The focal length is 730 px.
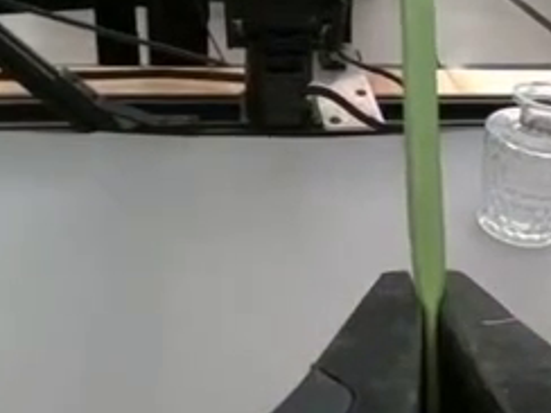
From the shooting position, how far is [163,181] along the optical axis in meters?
0.55

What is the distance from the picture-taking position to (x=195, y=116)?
0.62 metres

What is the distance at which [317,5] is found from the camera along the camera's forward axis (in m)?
0.53

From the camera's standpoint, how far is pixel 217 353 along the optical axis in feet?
1.32

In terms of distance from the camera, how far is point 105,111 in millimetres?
598

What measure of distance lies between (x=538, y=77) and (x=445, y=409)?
2.341 feet

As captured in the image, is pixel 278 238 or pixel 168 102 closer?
pixel 278 238

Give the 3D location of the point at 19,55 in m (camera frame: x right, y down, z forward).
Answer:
(-0.188, -0.112, 0.560)

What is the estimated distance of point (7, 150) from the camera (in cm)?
58.8

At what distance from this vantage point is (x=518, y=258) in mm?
474

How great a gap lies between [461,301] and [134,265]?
393 millimetres

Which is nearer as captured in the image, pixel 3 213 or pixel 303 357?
pixel 303 357

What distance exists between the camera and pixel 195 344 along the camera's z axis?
16.04 inches

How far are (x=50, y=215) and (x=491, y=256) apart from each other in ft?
0.97

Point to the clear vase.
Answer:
(534,168)

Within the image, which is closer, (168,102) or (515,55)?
(168,102)

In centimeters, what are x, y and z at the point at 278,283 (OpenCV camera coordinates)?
(0.3, 4.7, 45.3)

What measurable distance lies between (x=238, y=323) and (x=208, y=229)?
3.86 inches
